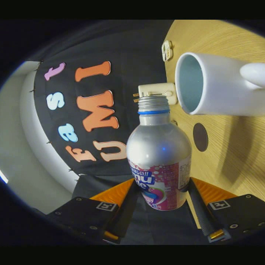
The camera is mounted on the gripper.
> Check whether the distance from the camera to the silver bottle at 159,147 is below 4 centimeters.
no
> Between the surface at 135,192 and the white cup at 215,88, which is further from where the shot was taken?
the surface at 135,192
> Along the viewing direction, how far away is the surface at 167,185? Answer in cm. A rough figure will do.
around 10 centimeters
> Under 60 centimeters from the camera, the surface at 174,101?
yes
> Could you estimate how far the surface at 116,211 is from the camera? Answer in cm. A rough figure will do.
around 7 centimeters
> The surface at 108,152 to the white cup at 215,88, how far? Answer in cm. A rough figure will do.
around 111 centimeters
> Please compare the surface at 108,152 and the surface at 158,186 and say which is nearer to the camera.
the surface at 158,186
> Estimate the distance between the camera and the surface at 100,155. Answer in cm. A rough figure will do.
around 114 centimeters
